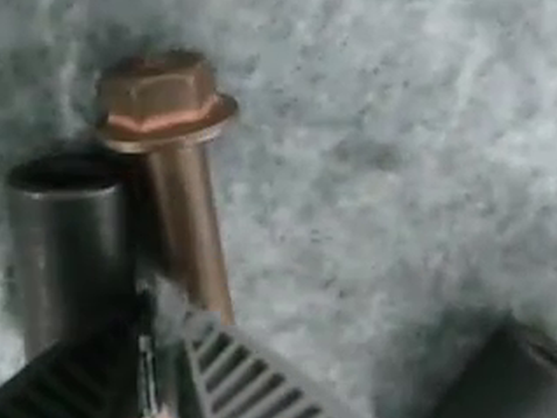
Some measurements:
### For this image, is the spot at pixel (100, 133) less than 9.6 inches away from the camera? Answer in JSON.
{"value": true}

### Range to the spot at pixel (116, 98)? Report lengths in inches. Answer in JSON.
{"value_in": 4.4}

### Please report the distance between the lens and the spot at pixel (72, 49). Report lengths in inches. Answer in JSON.
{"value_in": 4.4}

### Please tell me the depth of the spot at pixel (302, 97) as seen from the camera. Report lengths in inches. Answer in JSON.
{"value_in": 4.7}

### Camera distance of the spot at pixel (211, 7)? Report lengths in inches. Answer in JSON.
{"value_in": 4.4}

### what's the real distance the spot at pixel (116, 98) to the spot at pixel (254, 79)
Report lengths in inches. Answer in JSON.
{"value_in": 0.8}

### So how far away from us is the spot at pixel (254, 79) in this picture? Report lengths in inches. Answer in JSON.
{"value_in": 4.6}

